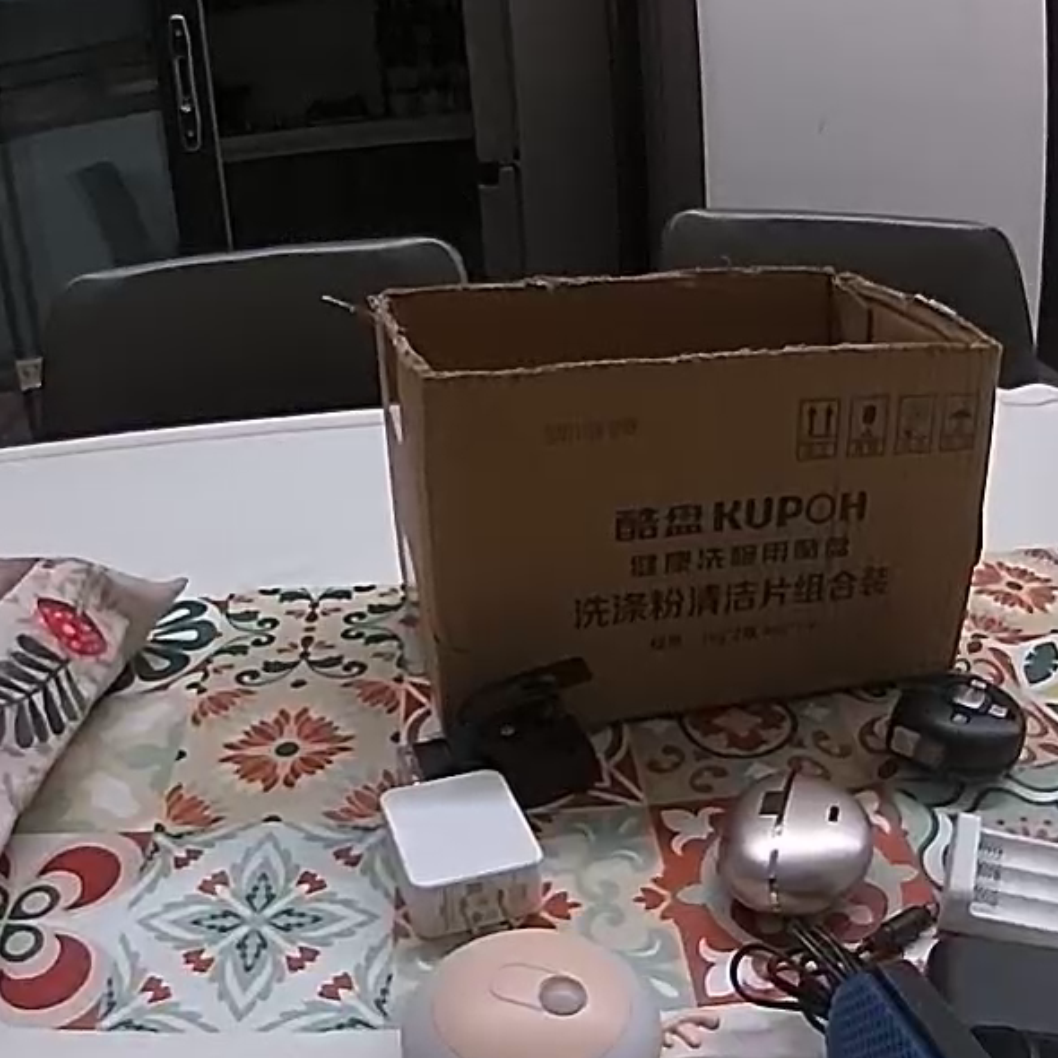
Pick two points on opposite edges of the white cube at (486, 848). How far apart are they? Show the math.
True size ≈ 4.5 cm
Edges: (397, 869), (535, 837)
Size in pixels = √((535 - 397)² + (869 - 837)²) = 142 px
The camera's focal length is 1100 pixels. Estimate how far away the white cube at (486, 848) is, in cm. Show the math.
Depth = focal length × true size / size in pixels = 1100 × 4.5 / 142 = 34.9 cm
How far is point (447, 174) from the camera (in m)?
1.739
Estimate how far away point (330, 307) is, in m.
0.850
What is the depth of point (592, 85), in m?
1.558
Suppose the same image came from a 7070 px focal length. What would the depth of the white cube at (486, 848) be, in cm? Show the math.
Depth = focal length × true size / size in pixels = 7070 × 4.5 / 142 = 224.0 cm
